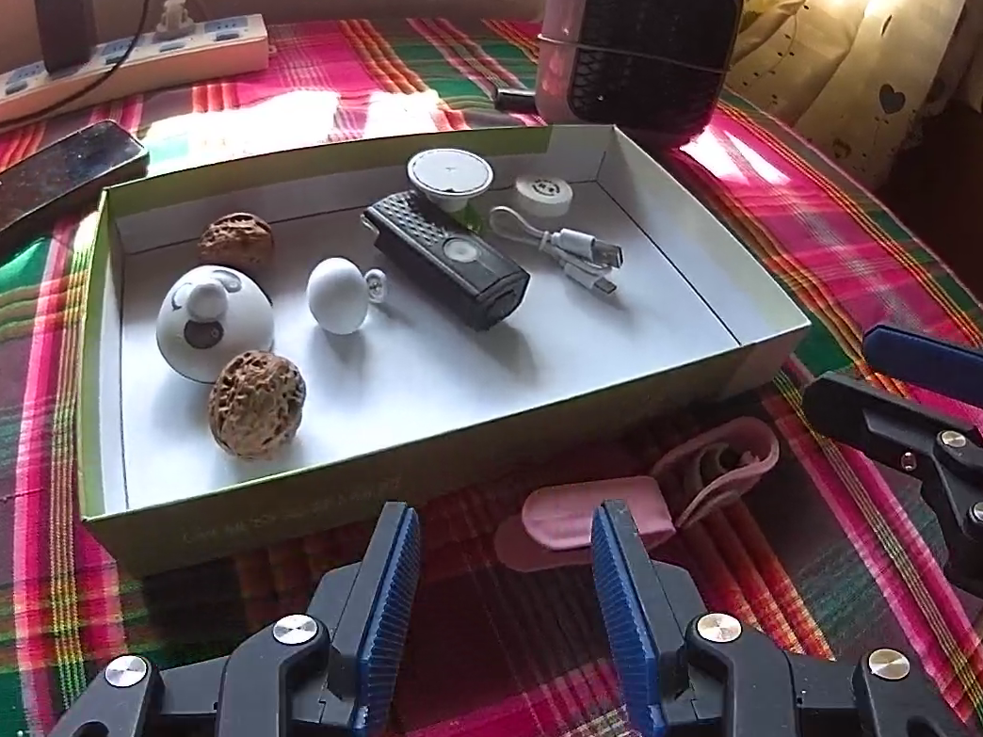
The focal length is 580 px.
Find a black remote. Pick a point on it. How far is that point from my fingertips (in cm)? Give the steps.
Where the fingertips would meet: at (501, 521), depth ≈ 13.1 cm
Black remote: at (447, 259), depth ≈ 19.9 cm
Ahead = object depth − fingertip depth = 19.9 − 13.1 = 6.8 cm
Right of the fingertips ≈ -1.9 cm
Down from the fingertips ≈ -7.3 cm
Straight-line distance = √(ahead² + right² + down²) = √(6.8² + (-1.9)² + (-7.3)²) = 10.2 cm
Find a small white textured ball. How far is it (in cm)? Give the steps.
Location: (338, 297)
Opposite edges: (332, 258), (344, 334)
Size in the image = √((344 − 332)² + (334 − 258)²) = 77 px
Real size ≈ 2.6 cm
Depth = focal length × real size / size in the image = 580 × 2.6 / 77 = 19.6 cm
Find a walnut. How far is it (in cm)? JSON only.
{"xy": [259, 391], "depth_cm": 14.4}
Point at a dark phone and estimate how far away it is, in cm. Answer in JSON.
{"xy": [19, 204], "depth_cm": 20.2}
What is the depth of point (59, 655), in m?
0.11
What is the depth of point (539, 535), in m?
0.14
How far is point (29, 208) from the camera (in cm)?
20.1
